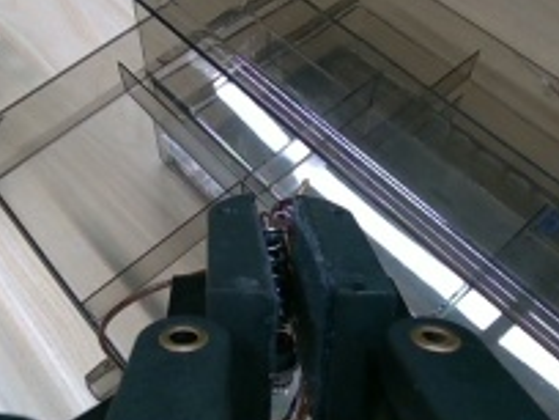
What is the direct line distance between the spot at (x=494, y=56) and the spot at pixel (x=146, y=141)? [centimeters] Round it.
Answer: 17 centimeters
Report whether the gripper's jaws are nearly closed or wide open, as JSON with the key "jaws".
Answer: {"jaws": "nearly closed"}
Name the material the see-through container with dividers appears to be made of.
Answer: Tinted clear plastic
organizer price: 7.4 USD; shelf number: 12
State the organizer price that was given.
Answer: 7.4 USD
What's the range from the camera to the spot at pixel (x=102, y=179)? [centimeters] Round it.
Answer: 30 centimeters
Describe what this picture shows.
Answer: A dark gripper with two jaws close together is in front of a smoky transparent box with divided compartments, resting on a pale wood-grain surface.
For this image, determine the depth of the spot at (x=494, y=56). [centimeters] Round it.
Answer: 28 centimeters
